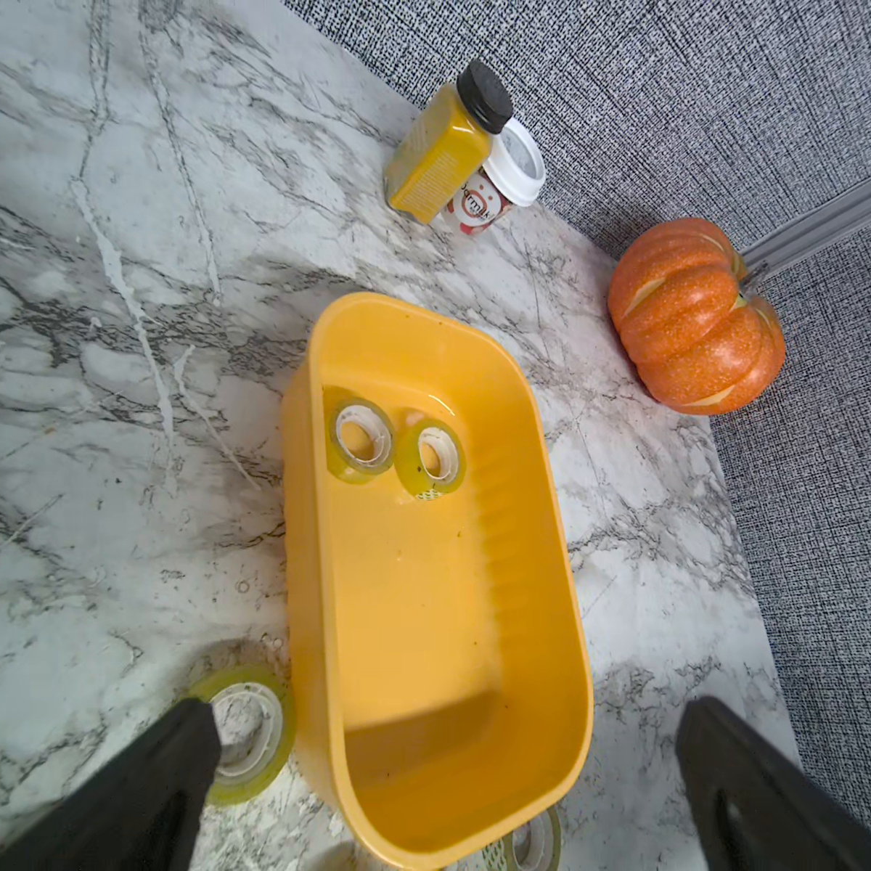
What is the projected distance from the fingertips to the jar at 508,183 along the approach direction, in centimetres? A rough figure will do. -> ~36 centimetres
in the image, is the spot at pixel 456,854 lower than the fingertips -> yep
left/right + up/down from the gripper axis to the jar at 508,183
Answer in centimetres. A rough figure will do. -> right: 5 centimetres, up: 9 centimetres
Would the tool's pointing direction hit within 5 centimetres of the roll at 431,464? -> nope
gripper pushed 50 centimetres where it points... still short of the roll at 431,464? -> nope
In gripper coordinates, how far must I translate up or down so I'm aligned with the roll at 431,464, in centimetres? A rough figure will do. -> down: 7 centimetres
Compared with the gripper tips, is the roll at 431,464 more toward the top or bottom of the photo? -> top
